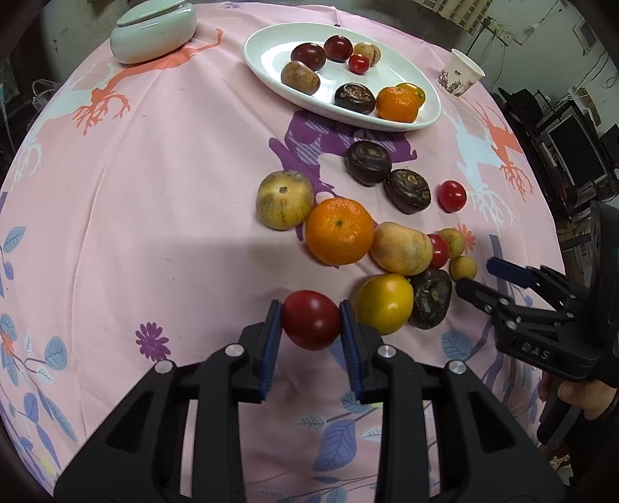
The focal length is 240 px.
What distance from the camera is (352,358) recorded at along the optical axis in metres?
0.081

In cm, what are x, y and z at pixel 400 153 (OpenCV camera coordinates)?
(9.5, -9.7, 22.2)

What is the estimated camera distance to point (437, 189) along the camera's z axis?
0.727 ft

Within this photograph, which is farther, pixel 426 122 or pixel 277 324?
pixel 426 122

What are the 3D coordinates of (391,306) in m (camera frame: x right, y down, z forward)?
(0.049, 0.037, 0.135)

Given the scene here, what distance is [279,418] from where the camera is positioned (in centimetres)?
12.7

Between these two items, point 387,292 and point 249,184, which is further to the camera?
point 249,184

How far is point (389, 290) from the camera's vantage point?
139 millimetres

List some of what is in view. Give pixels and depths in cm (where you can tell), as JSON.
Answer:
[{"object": "white oval plate", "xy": [270, 65], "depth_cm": 21.7}, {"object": "yellow fruit", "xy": [383, 302], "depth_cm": 13.7}, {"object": "pale green lidded dish", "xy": [153, 28]}, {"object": "dark red plum", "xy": [311, 319], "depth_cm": 10.7}]

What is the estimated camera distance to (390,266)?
0.493ft

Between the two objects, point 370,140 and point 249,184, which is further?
point 370,140

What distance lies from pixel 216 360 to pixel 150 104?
0.829 ft

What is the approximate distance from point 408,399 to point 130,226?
194mm

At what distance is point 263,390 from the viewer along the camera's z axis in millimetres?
66

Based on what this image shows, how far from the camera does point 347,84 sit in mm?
204

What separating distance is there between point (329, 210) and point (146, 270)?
131 millimetres

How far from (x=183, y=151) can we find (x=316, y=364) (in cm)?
19.5

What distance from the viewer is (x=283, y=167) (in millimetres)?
175
